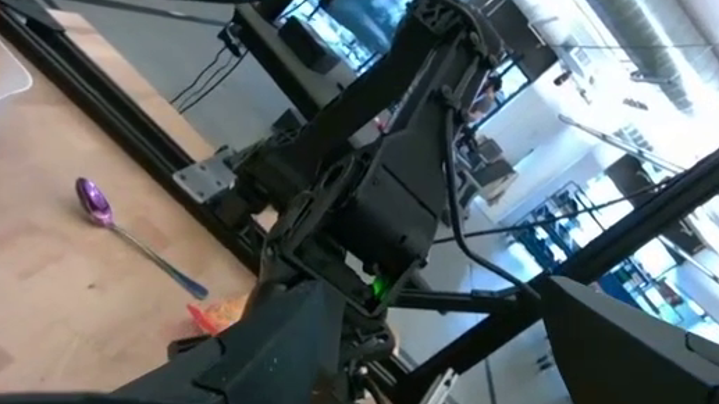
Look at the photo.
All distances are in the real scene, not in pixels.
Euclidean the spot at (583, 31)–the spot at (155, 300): 4698 millimetres.
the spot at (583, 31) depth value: 4158 millimetres.
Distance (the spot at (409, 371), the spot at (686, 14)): 4108 millimetres.
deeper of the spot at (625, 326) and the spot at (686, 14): The spot at (686, 14).
